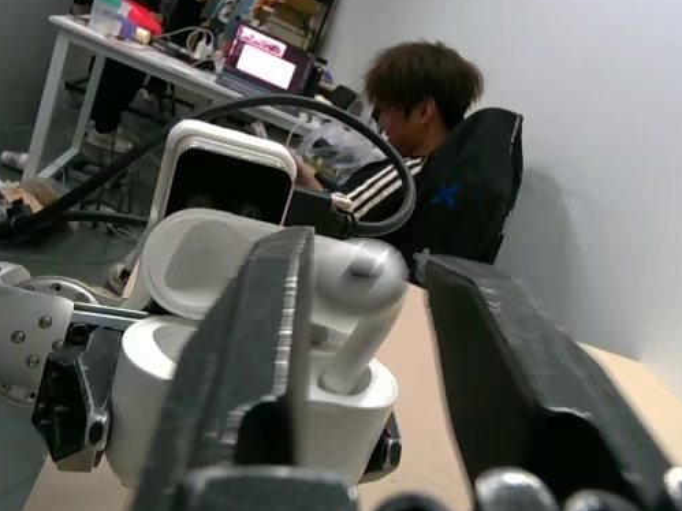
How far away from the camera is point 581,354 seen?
0.067 meters

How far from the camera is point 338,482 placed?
0.163 feet

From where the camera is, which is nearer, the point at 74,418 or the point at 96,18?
the point at 74,418

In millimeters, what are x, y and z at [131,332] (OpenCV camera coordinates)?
(-54, 20, 140)

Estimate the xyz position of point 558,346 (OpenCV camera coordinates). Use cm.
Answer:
(2.7, 1.1, 6.8)

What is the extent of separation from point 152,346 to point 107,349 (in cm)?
2.0

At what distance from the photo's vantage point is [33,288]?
248 millimetres

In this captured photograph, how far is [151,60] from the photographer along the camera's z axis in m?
1.646

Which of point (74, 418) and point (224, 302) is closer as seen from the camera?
point (224, 302)

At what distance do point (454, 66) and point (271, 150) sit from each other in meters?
1.176

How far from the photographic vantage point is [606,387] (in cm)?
6.4

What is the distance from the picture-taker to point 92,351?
14.3 cm

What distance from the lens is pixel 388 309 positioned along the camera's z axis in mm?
106

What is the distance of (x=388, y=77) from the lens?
1295 mm

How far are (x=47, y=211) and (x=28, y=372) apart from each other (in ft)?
0.236

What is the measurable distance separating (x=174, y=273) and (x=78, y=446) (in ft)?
0.188

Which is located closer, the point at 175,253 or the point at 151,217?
the point at 175,253
